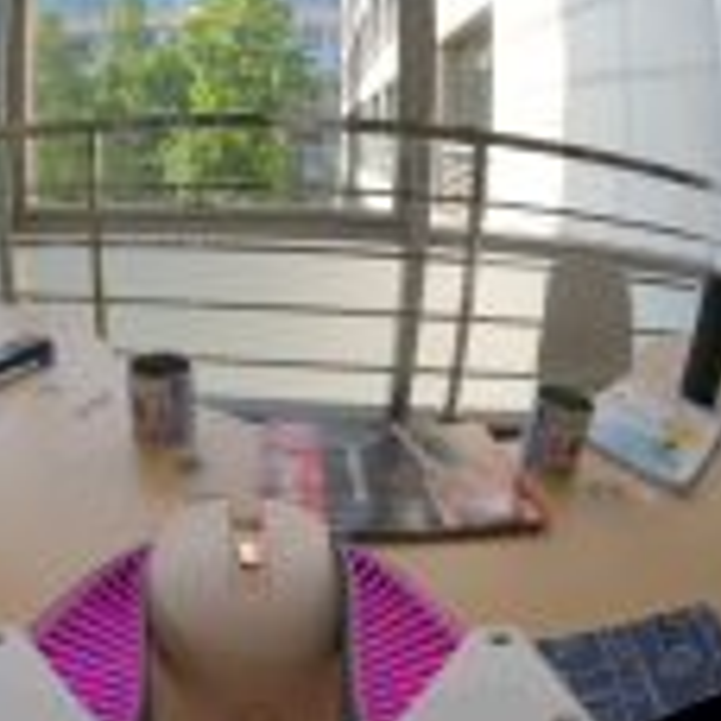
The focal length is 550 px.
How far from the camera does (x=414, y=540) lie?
477 mm

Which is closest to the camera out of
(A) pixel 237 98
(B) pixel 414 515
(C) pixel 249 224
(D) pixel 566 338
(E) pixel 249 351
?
(B) pixel 414 515

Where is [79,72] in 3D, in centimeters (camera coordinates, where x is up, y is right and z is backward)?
(107.0, -98.0, -163.7)

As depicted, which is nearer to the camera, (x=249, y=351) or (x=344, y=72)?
(x=344, y=72)

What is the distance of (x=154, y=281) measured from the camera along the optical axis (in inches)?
74.57

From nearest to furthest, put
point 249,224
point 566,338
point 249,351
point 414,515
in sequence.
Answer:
point 414,515, point 566,338, point 249,224, point 249,351

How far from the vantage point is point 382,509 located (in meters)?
0.508

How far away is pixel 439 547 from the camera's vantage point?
47.2 centimetres

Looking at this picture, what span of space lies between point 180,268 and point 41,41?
1.079 metres

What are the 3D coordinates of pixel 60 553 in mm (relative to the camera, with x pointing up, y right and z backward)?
(-165, -242, -392)

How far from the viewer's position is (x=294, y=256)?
1916mm

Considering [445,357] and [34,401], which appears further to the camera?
[445,357]

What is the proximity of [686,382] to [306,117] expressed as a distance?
4.701 feet

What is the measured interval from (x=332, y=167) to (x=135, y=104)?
2.423 ft

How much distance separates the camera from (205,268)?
189.9cm

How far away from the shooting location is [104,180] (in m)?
1.752

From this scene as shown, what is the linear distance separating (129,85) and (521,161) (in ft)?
4.693

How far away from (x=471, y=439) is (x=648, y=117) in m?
2.365

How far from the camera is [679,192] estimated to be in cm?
198.6

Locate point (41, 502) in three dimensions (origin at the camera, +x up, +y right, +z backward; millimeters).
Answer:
(-139, -294, -448)

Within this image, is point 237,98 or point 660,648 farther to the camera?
point 237,98

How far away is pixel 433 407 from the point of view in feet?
7.070

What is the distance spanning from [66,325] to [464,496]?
737 millimetres
